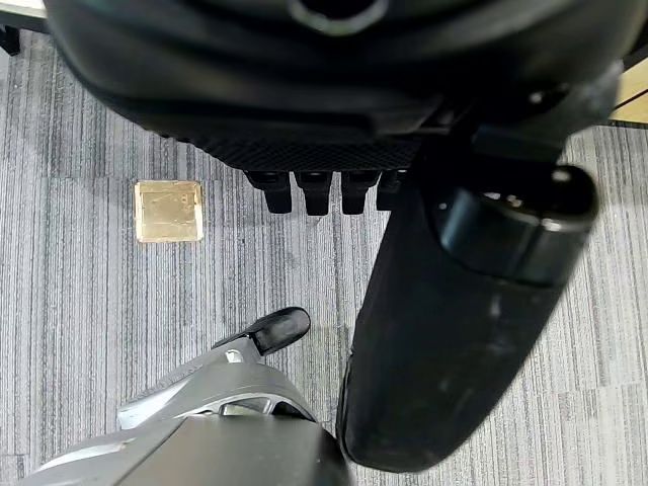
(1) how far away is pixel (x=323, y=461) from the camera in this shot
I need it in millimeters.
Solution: Pixel (x=323, y=461) sits about 99 millimetres away.
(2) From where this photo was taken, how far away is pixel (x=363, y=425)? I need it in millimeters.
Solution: Pixel (x=363, y=425) sits about 74 millimetres away.
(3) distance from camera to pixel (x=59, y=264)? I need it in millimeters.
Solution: Estimated at 553 millimetres.
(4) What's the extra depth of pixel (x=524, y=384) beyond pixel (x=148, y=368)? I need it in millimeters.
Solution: 119 millimetres, approximately.
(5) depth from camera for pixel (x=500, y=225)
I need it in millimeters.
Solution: 43 millimetres.
